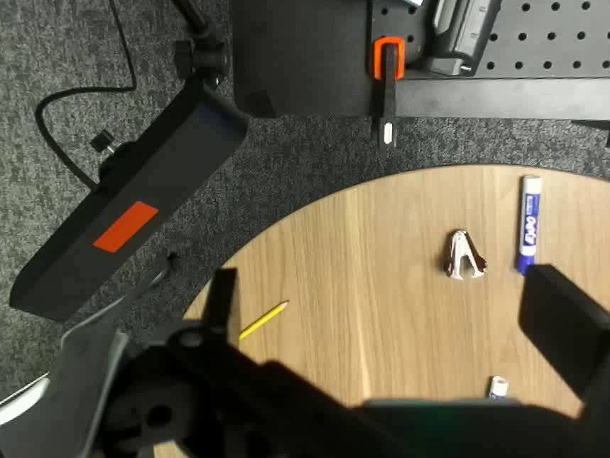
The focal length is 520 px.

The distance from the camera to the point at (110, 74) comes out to 1367mm.
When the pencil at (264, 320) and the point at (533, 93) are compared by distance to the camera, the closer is the point at (533, 93).
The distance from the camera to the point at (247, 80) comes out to 546mm.
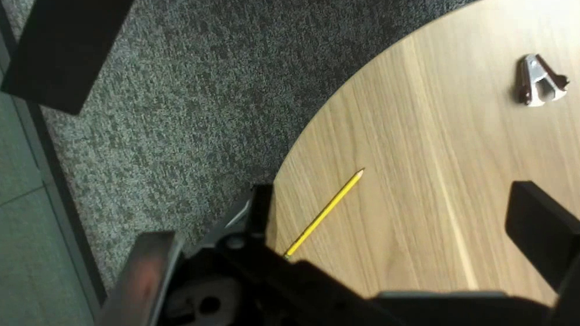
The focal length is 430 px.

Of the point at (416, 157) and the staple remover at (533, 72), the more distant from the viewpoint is the point at (416, 157).
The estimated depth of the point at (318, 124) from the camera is 558mm.
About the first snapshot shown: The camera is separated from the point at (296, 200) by 1400mm.
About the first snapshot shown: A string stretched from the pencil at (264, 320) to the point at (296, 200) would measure 727mm.
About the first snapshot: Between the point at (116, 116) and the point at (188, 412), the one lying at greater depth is the point at (116, 116).
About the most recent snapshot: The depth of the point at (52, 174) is 1505mm.
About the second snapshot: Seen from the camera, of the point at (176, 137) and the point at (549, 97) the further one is the point at (176, 137).
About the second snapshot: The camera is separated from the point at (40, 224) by 1459mm.
